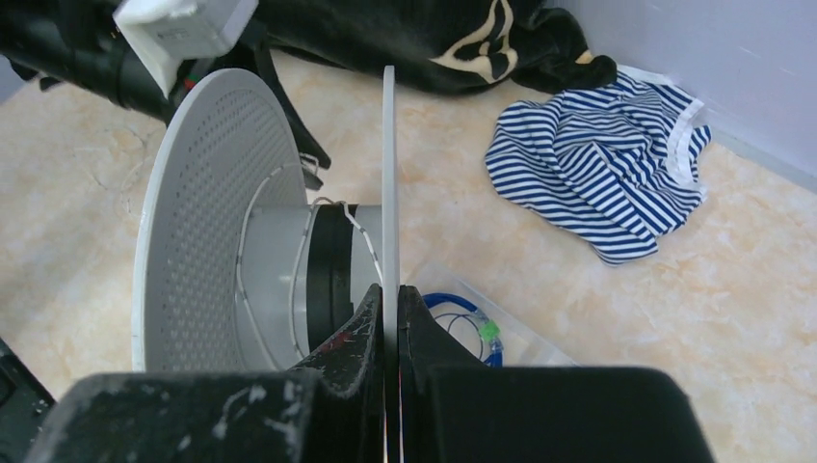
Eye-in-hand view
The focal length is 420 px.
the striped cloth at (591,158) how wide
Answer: approx. 0.216 meters
